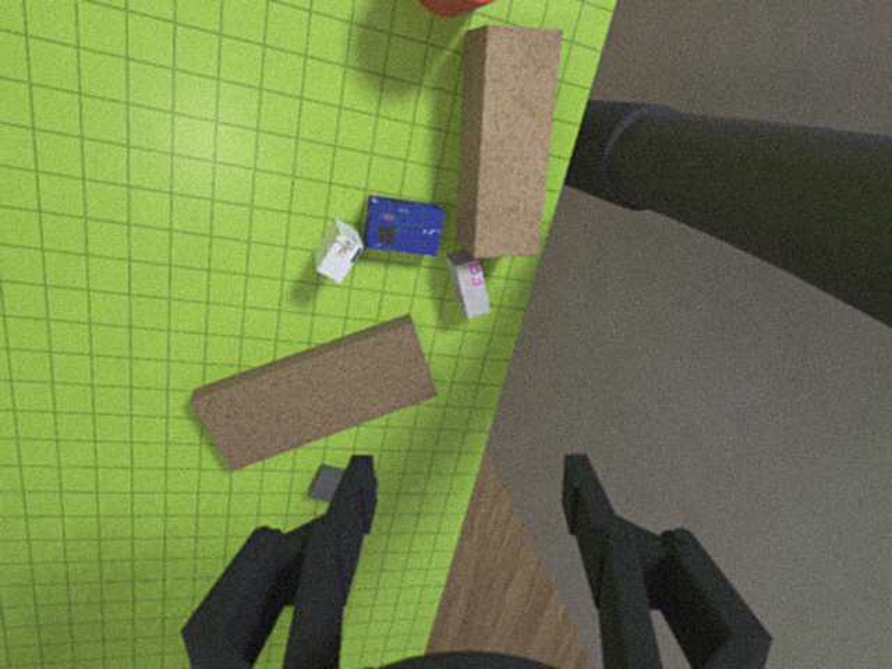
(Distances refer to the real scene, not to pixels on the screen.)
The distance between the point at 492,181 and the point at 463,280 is 8.9 centimeters.
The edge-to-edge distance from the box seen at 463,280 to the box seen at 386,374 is 4.6 centimeters.
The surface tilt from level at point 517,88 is 0 degrees.
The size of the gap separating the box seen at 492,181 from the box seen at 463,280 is 0.8 centimeters.
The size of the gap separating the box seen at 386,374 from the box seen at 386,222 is 6.3 centimeters.
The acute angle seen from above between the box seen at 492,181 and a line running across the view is 88 degrees.
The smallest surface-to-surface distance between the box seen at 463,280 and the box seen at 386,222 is 1.6 centimeters.
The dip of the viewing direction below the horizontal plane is 61 degrees.
